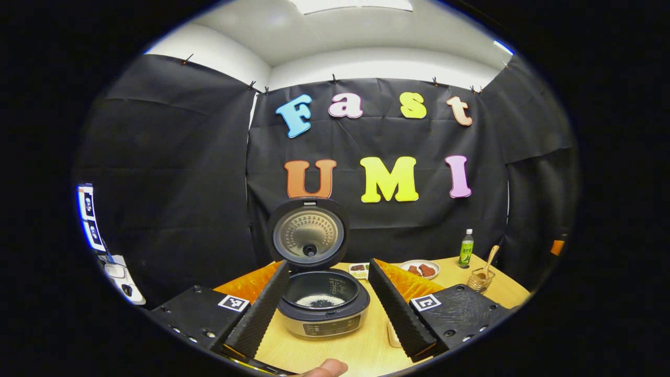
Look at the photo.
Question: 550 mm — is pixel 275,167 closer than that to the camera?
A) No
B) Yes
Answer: A)

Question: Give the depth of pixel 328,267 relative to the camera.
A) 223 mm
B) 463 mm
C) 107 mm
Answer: B)

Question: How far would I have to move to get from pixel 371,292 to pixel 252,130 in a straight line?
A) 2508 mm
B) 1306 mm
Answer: B)

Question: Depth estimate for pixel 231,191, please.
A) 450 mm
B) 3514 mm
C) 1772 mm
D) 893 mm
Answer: D)

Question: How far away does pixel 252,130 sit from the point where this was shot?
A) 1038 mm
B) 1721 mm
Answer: A)

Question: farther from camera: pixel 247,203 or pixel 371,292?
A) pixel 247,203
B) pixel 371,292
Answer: A)

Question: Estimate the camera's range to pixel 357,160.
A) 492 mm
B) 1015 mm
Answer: B)

